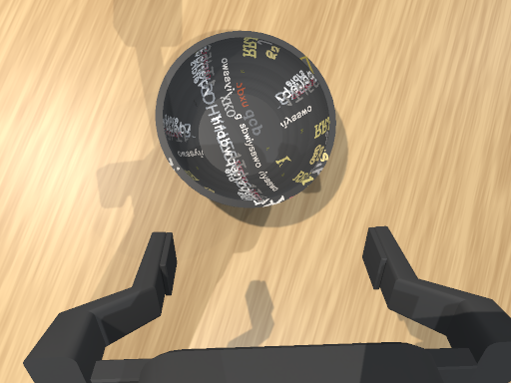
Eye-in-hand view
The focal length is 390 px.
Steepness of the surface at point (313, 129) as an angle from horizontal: 65°
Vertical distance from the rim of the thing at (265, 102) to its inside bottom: 0.038 meters
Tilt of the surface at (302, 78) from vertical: 16°
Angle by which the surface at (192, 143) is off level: 48°
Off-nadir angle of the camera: 11°
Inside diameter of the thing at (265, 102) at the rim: 0.095 meters
